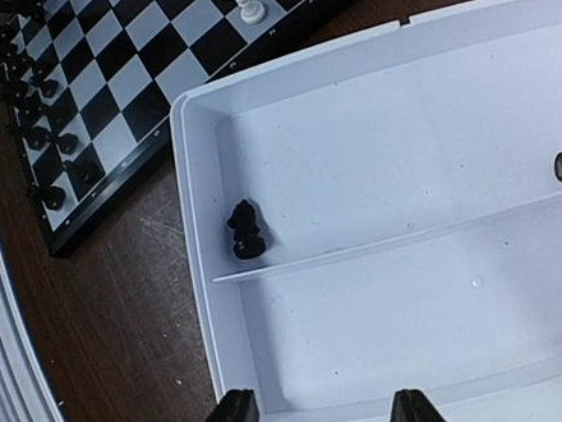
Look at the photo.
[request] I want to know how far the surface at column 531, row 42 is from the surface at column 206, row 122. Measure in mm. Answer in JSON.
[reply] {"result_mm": 200}
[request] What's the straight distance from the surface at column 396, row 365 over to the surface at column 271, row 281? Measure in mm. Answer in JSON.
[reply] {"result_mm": 82}
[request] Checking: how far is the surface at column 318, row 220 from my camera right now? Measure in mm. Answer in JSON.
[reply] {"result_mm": 235}
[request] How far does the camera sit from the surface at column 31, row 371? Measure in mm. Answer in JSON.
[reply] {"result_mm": 301}
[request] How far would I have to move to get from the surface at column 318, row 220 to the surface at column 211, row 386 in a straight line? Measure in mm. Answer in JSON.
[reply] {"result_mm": 120}
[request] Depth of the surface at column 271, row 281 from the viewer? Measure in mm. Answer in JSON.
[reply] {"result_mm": 240}
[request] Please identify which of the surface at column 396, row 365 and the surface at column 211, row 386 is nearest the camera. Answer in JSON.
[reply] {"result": "surface at column 396, row 365"}
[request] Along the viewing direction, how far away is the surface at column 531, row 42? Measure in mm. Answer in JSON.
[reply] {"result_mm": 206}
